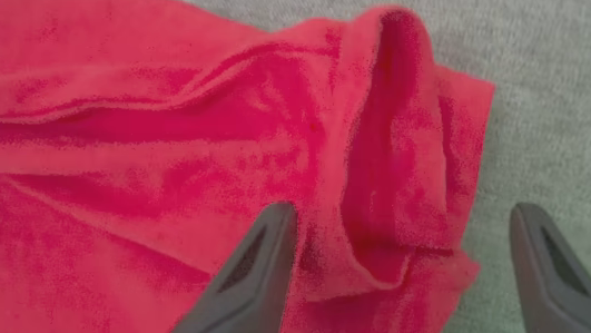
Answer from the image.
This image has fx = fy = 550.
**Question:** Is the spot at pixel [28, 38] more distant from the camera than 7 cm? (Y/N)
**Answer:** Y

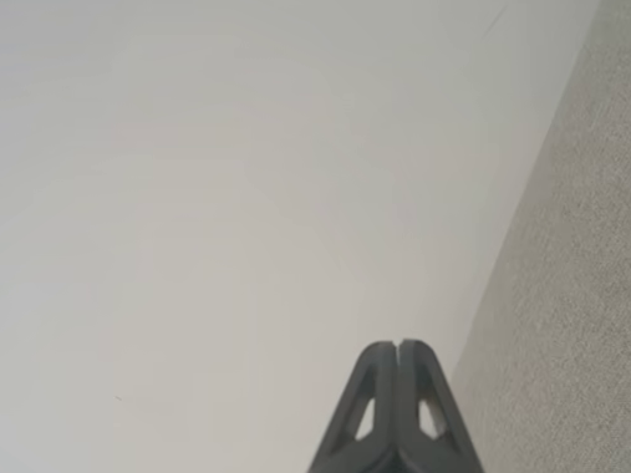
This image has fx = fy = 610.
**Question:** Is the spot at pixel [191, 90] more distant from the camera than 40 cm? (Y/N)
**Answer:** Y

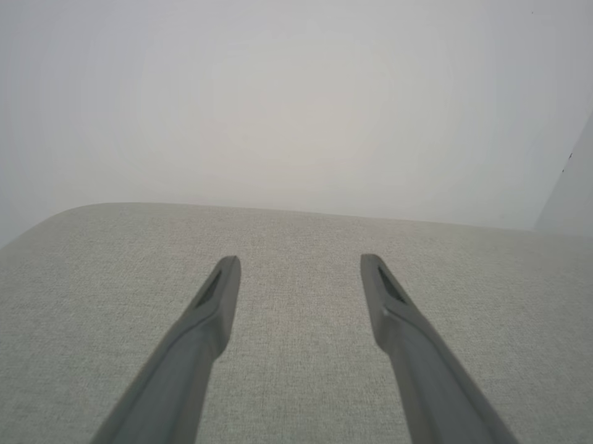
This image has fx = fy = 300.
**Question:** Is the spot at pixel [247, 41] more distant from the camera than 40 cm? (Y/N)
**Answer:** Y

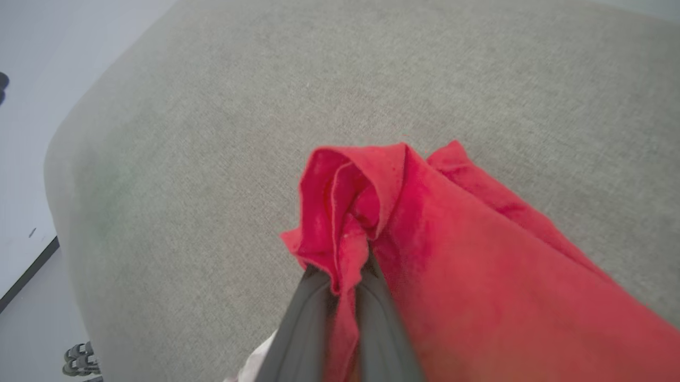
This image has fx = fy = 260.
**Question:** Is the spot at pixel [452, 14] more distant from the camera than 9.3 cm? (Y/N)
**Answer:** Y

